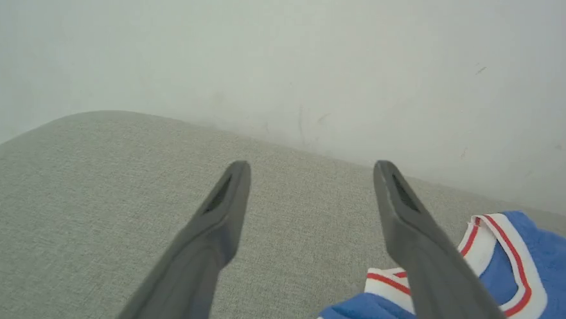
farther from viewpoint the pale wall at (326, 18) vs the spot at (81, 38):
The spot at (81, 38).
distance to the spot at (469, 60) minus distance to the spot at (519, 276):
16cm.
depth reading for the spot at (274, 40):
46cm.
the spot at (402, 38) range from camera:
41cm.
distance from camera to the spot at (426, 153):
48cm.
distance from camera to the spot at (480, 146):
45cm.
